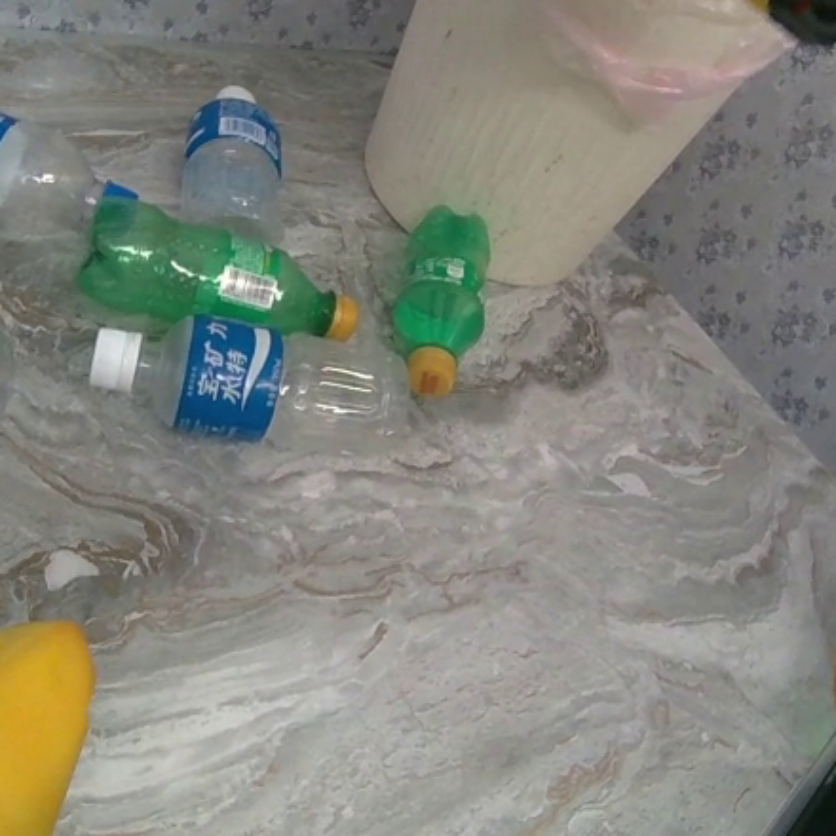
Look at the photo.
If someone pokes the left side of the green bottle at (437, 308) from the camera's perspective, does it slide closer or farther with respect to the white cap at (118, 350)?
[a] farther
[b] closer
a

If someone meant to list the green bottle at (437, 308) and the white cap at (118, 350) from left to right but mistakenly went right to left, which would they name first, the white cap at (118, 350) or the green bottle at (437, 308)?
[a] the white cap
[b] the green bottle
b

